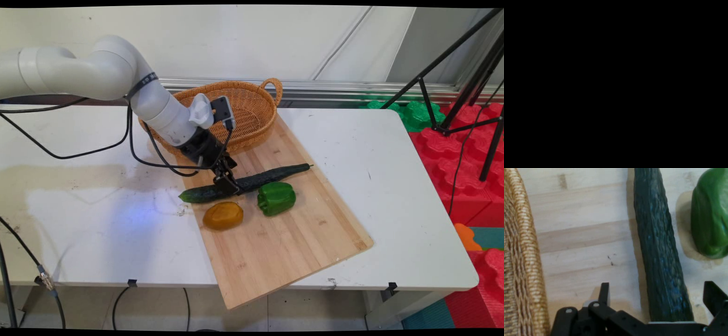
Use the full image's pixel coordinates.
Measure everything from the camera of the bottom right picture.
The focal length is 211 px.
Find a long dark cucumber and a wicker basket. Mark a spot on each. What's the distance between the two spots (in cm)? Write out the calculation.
Long dark cucumber: at (658, 244), depth ≈ 20.0 cm
Wicker basket: at (517, 255), depth ≈ 21.7 cm
Offset in the image plane ≈ 14.0 cm
Depth offset = 21.7 - 20.0 = 1.7 cm
Straight-line distance = sqrt(offset in the image plane^2 + depth offset^2) = sqrt(14.0^2 + 1.7^2) = 14.1 cm
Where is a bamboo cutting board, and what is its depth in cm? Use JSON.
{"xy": [584, 238], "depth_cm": 23.3}
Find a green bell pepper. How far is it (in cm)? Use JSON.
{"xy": [710, 220], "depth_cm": 19.0}
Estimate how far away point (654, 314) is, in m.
0.19
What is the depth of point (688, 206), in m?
0.25
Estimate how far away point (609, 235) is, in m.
0.23
